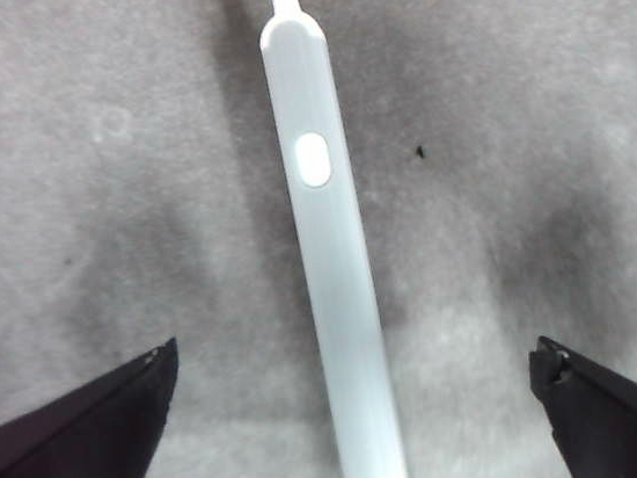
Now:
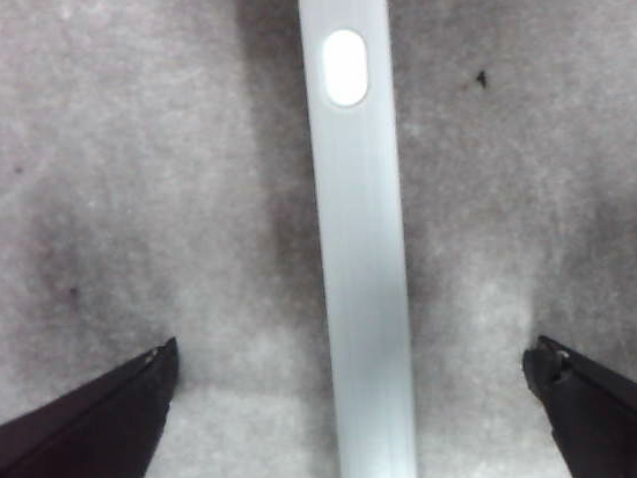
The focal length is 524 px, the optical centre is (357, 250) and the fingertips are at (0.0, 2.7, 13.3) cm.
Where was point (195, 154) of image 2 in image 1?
[205, 234]
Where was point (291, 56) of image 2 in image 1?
[272, 151]
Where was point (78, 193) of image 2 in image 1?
[115, 274]
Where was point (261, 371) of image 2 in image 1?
[272, 402]
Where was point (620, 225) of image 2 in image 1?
[542, 252]
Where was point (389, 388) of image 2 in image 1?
[373, 399]
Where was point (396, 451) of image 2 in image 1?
[386, 450]
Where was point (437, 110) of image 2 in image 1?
[389, 179]
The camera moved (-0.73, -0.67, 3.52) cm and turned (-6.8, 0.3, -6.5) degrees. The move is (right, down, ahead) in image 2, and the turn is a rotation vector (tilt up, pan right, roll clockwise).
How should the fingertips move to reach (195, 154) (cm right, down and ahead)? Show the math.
Same point in image 1: (205, 234)
Lens distortion: small
Corrected for the turn = (205, 234) rotated by (6.8, -0.3, 6.5) degrees = (206, 154)
Shift in x = 206 − 195 = 11 px
Pixels from centre = 206 − 357 = -151 px
Depth = (focal length × move right − pixels from centre × move ahead) / shift = (524 × (-0.73) − (-151) × 3.52) / 11 = (-382.52 − (-531.52)) / 11 = 149 / 11 = 13.5 cm
Right of the camera = (x − centre x) × depth / focal length = (195 − 357) × 13.5 / 524 = -4.2 cm
Down from the camera = (y − centre y) × depth / focal length = (154 − 250) × 13.5 / 524 = -2.5 cm
Offset = (right, down, depth) − fingertips = (-4.2, -2.5, 13.5) − (0.0, 2.7, 13.3) = (-4.2, -5.2, 0.2) cm
Would closing now pinch that exact spot? no
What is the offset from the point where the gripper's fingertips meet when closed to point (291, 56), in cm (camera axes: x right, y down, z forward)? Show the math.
Same point in image 1: (272, 151)
Lens distortion: small
Corrected for the turn = (272, 151) rotated by (6.8, -0.3, 6.5) degrees = (282, 75)
Shift in y = 75 − 56 = 19 px
Pixels from centre = 75 − 250 = -175 px
Depth = (focal length × move down − pixels from centre × move ahead) / shift = (524 × (-0.67) − (-175) × 3.52) / 19 = (-351.08 − (-616)) / 19 = 264.92 / 19 = 13.9 cm
Right of the camera = (x − centre x) × depth / focal length = (291 − 357) × 13.9 / 524 = -1.8 cm
Down from the camera = (y − centre y) × depth / focal length = (56 − 250) × 13.9 / 524 = -5.1 cm
Offset = (right, down, depth) − fingertips = (-1.8, -5.1, 13.9) − (0.0, 2.7, 13.3) = (-1.8, -7.8, 0.6) cm
Would closing now pinch that exact spot? no
